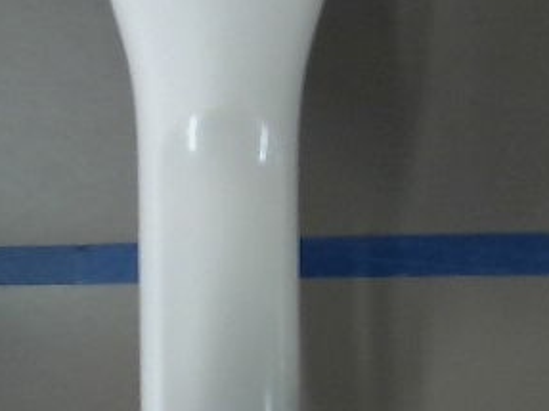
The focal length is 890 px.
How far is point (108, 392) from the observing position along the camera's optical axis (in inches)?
8.20

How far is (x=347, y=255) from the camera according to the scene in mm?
197

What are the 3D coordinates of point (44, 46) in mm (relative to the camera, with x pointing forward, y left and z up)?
(179, 47, 33)

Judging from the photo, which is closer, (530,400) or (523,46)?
(523,46)

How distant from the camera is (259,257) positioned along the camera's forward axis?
0.416 ft

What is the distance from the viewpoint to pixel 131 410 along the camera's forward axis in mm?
210

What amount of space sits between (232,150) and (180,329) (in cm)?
2.7

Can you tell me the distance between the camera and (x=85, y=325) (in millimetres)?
202

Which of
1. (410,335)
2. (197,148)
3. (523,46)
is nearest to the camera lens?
(197,148)

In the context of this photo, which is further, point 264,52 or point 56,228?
point 56,228

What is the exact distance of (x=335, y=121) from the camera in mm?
187

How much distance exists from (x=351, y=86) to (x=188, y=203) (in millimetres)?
70

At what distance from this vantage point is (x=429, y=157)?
0.626ft

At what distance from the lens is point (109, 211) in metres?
0.192

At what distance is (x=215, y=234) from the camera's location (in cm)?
12.5

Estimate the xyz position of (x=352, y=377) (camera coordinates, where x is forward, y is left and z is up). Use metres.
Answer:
(0.208, -0.018, -0.040)

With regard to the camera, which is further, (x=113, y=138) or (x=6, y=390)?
(x=6, y=390)

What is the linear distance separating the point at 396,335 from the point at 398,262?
1.8 cm

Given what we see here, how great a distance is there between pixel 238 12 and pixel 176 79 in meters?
0.012

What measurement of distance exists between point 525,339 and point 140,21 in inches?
4.84

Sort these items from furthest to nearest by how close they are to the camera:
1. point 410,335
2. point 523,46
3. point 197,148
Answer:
1. point 410,335
2. point 523,46
3. point 197,148

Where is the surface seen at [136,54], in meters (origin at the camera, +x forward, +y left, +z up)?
(0.128, 0.020, 0.022)

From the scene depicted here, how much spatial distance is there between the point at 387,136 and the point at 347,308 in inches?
1.58
